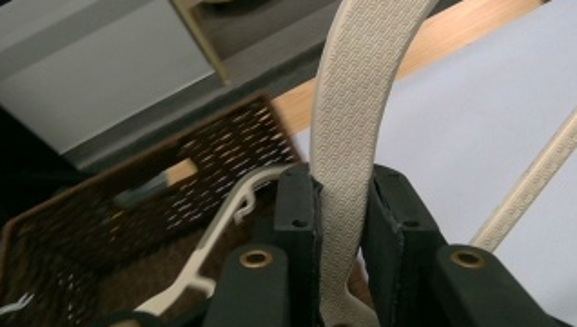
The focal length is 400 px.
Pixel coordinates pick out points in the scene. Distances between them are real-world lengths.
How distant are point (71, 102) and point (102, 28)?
0.974ft

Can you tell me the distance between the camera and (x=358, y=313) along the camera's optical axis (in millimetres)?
111

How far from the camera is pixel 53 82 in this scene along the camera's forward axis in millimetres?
1326

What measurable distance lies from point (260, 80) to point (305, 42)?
24.0 cm

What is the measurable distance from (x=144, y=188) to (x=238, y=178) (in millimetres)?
91

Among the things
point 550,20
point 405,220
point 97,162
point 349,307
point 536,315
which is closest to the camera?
point 536,315

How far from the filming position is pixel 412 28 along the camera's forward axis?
0.257 feet

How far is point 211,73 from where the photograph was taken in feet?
5.037

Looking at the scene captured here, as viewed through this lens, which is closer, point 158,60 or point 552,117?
point 552,117

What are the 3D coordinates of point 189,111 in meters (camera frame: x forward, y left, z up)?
(1.551, 0.384, 0.201)

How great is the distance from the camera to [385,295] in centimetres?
8.2

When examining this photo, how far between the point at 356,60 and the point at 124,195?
0.332 meters

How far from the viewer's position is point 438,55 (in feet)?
1.593

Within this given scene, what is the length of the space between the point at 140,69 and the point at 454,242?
1.333 metres

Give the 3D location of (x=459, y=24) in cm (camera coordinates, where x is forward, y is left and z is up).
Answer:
(50.5, -22.2, 17.9)

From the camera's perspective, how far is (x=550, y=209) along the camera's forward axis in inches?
12.57

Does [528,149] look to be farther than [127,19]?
No

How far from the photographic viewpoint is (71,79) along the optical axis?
134.1 cm

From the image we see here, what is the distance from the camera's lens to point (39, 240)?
1.181ft

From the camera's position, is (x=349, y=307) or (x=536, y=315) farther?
(x=349, y=307)

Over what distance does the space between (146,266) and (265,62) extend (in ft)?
4.135

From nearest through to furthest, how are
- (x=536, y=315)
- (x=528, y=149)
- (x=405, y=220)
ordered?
1. (x=536, y=315)
2. (x=405, y=220)
3. (x=528, y=149)

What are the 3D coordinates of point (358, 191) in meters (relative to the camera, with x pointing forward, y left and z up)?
(0.091, -0.016, -0.007)
